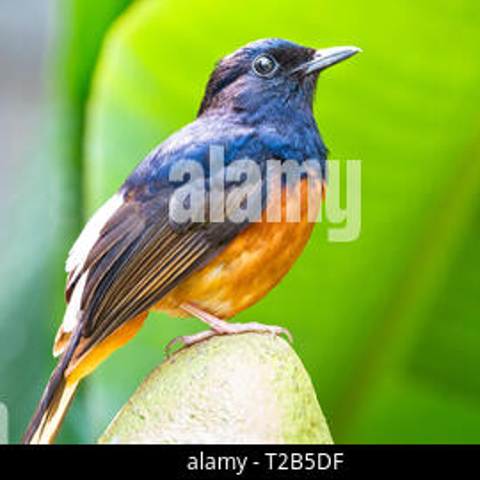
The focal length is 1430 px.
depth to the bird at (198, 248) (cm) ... 47
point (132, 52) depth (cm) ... 57
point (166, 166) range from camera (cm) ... 47
